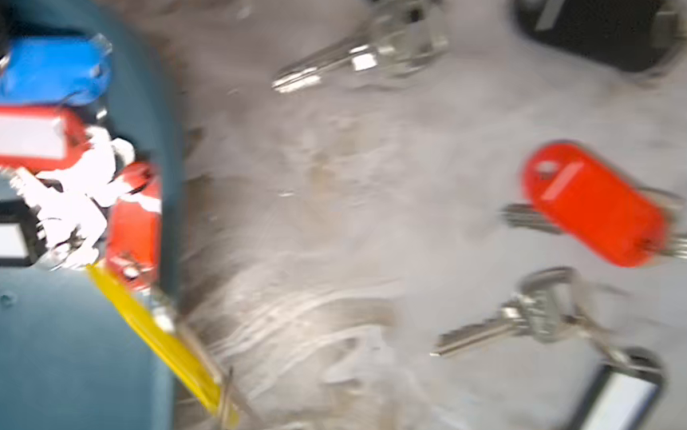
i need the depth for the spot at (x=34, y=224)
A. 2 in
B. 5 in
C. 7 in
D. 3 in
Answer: C
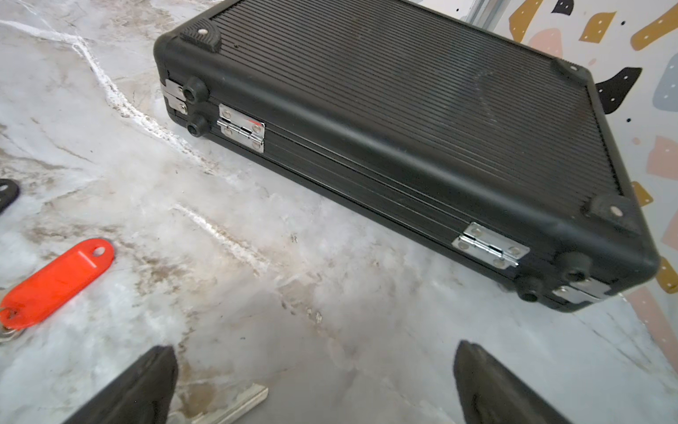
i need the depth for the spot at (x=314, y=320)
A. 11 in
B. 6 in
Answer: B
